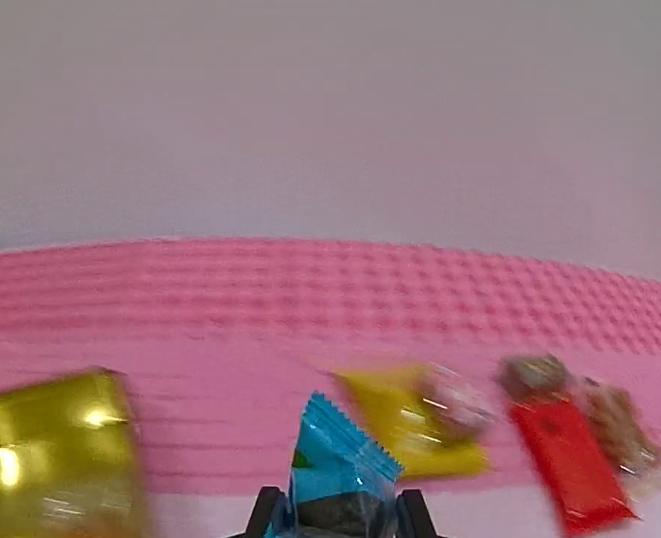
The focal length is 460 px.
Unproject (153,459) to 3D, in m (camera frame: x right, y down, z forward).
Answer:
(-0.109, 0.110, 0.242)

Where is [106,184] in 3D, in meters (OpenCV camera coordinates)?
(-0.235, -0.101, 0.441)

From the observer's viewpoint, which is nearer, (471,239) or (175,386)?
(175,386)

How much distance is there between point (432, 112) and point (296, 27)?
15.3 cm

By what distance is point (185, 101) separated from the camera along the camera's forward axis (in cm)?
40.6

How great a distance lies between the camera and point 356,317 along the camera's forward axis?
0.372 metres

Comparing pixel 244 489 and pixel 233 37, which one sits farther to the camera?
pixel 233 37

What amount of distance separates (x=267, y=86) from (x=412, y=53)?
137 millimetres

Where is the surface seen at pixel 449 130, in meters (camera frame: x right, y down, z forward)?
(0.116, -0.143, 0.434)

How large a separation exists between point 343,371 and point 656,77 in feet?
1.558

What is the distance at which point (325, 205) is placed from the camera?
47.1cm

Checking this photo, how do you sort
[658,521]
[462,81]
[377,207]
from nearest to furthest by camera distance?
[658,521]
[462,81]
[377,207]

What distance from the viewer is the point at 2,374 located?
29.0 centimetres

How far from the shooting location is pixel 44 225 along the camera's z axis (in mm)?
455

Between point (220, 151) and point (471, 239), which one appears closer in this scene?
point (220, 151)

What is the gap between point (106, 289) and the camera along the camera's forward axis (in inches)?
15.40

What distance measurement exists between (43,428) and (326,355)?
0.206 meters

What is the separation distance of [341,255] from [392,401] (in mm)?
218

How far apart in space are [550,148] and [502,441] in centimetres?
32.5

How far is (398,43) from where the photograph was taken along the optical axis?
388 mm

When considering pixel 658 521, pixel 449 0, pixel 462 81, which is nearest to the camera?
pixel 658 521

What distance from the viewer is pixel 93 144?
0.417 metres

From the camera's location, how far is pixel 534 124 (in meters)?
0.428
